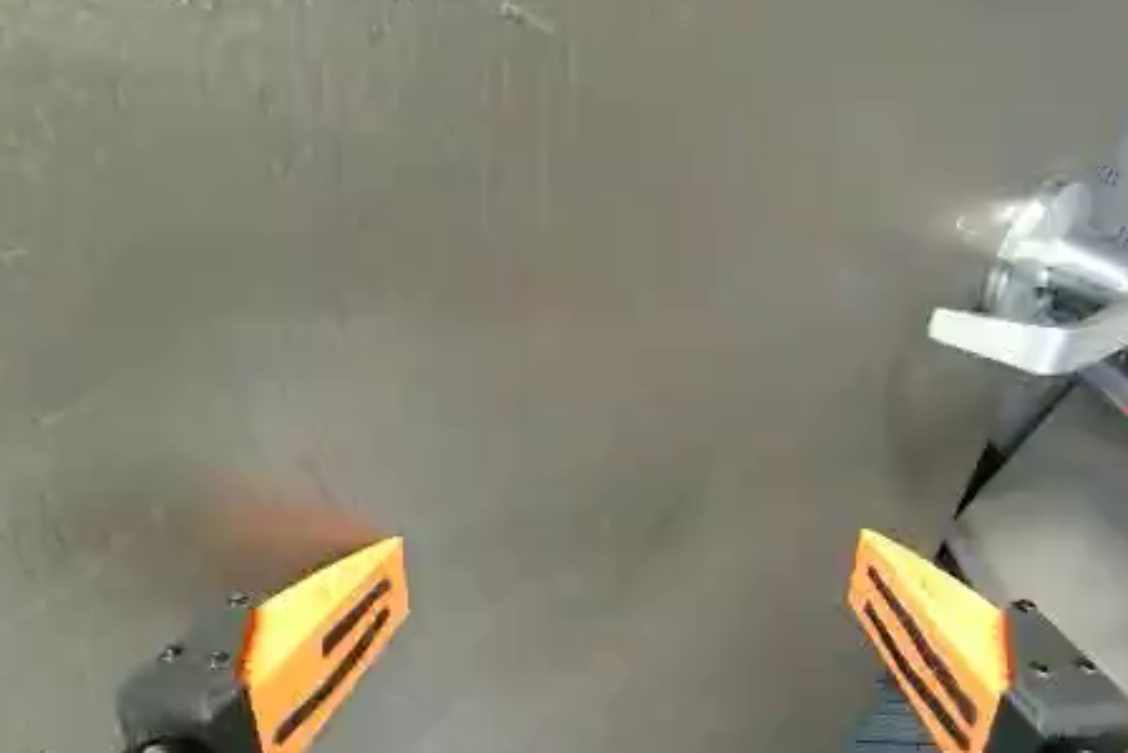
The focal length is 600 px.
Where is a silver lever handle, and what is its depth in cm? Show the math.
Location: (1066, 273)
Endpoints: (1000, 256), (1112, 354)
Size in the image = sqrt((1112 - 1000)^2 + (354 - 256)^2) = 149 px
Physical size: about 7.6 cm
Distance = focal length * physical size / size in the image = 600 * 7.6 / 149 = 30.6 cm
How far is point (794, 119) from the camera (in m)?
0.197
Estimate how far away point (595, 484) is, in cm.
22.6
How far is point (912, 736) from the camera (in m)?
1.123
